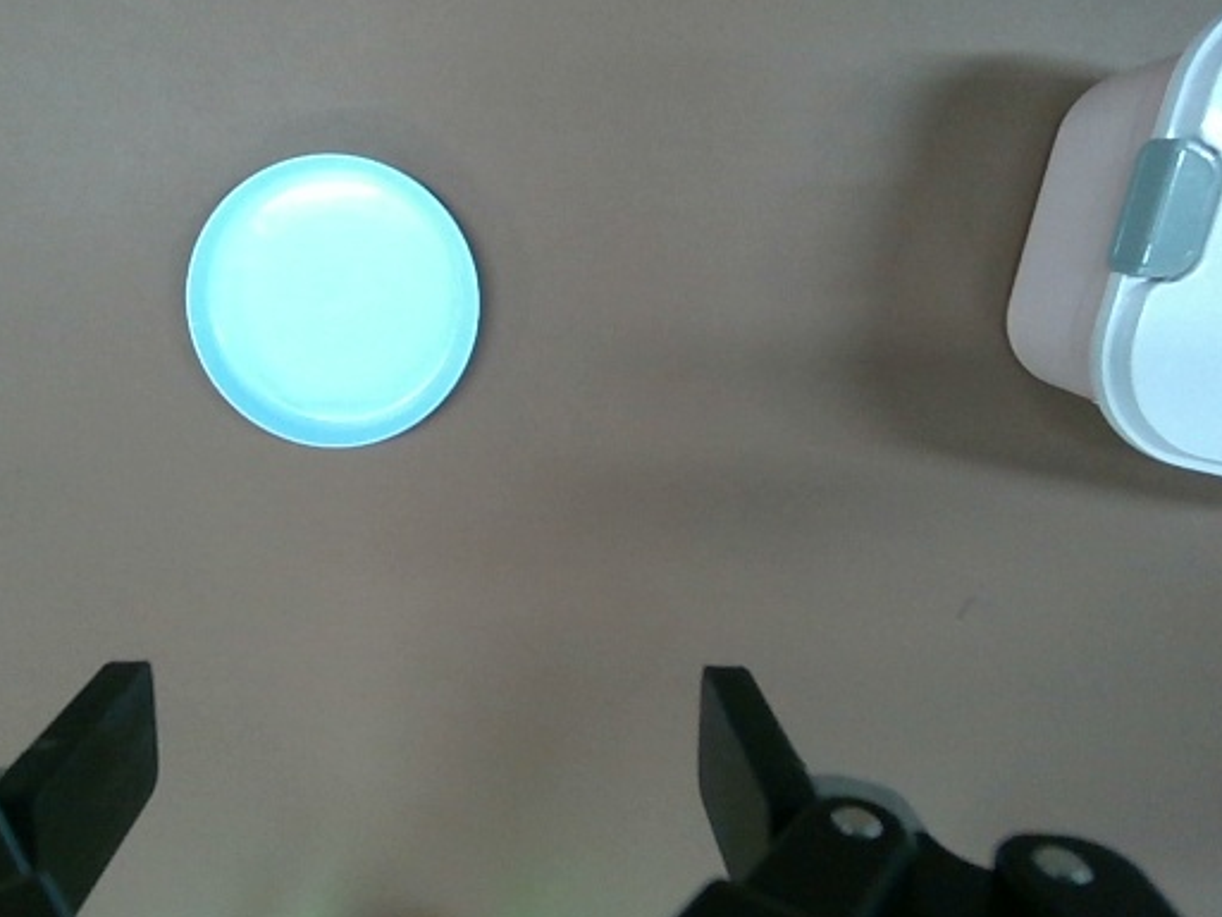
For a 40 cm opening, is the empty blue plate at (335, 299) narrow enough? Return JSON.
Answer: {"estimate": true}
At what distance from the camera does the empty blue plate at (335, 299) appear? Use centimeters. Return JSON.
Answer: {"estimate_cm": 59.7}
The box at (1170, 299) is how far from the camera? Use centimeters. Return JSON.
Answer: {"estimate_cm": 44.2}
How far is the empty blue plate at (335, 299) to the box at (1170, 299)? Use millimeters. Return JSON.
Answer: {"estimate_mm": 454}
